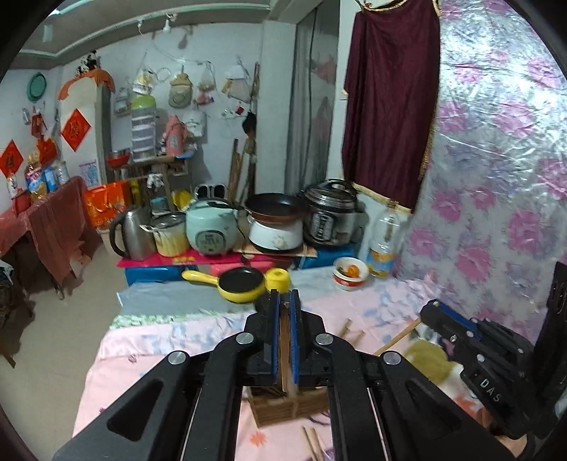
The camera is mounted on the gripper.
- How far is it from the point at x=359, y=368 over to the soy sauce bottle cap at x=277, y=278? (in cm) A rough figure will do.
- ~24 centimetres.
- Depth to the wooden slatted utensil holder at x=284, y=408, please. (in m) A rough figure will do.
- ~0.27 metres.
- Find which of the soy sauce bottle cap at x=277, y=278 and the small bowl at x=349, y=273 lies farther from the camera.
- The small bowl.
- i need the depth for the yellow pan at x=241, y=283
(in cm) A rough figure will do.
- ~66 centimetres.
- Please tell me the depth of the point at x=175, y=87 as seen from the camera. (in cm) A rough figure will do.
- ~152 centimetres.
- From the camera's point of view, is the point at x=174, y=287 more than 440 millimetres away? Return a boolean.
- True
